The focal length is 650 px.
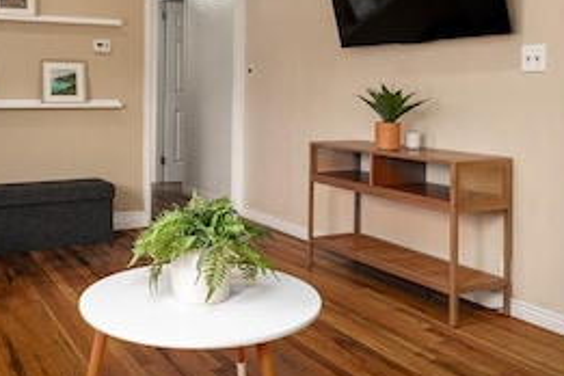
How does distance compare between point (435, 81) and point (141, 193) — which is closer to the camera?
point (435, 81)

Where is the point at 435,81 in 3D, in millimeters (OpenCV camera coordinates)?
(796, -577, 3490)

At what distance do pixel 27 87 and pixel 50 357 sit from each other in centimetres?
238

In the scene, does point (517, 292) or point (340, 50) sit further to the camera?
point (340, 50)

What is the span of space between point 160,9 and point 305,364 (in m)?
5.16

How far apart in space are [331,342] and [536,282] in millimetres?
1003

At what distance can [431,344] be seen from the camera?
9.34ft

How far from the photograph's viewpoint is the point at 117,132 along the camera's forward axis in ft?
15.4

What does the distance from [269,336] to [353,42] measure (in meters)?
2.55

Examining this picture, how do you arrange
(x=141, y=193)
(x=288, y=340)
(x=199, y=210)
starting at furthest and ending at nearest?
1. (x=141, y=193)
2. (x=288, y=340)
3. (x=199, y=210)

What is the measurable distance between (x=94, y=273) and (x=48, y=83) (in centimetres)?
149

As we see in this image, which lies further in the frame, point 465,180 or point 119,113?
point 119,113

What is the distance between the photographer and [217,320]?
1.73 meters

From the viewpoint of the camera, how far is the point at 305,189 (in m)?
4.51

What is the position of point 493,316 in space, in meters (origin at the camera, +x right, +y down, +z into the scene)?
(0.95, 0.56, 3.23)

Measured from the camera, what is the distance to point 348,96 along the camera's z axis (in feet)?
13.4

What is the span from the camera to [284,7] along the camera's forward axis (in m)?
4.56

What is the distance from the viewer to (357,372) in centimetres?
254

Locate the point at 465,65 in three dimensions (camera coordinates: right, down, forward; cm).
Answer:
(91, -62, 331)

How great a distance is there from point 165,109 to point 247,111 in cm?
194

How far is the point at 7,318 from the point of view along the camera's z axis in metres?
2.92

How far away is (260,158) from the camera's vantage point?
4.99 m

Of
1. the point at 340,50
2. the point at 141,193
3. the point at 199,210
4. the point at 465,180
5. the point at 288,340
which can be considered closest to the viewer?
the point at 199,210
